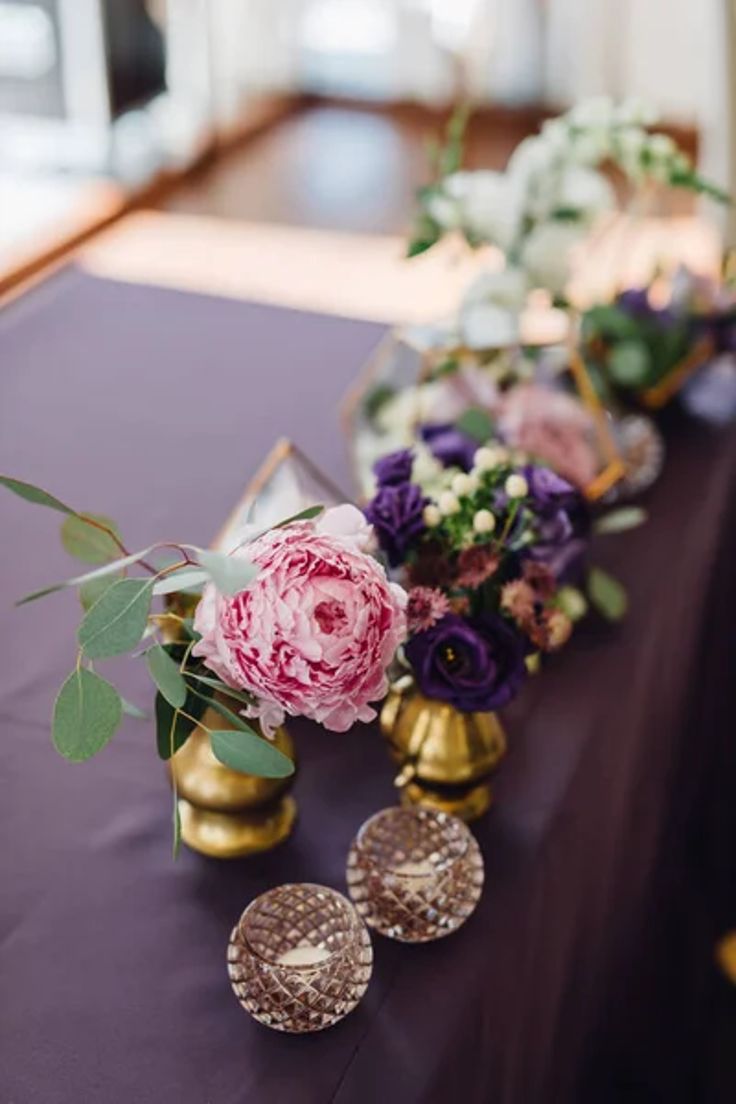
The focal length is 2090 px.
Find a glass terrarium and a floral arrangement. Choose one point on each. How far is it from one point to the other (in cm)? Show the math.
Glass terrarium: at (479, 407), depth: about 152.7 cm
Floral arrangement: at (545, 201), depth: about 161.3 cm
Offset across the image: about 17.4 cm
Depth offset = 161.3 - 152.7 = 8.6 cm
Total distance = sqrt(offset across the image^2 + depth offset^2) = sqrt(17.4^2 + 8.6^2) = 19.4 cm
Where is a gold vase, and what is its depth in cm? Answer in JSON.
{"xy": [230, 799], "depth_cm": 121.5}
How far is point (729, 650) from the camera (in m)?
1.84
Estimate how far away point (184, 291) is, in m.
2.02
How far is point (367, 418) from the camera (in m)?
1.58
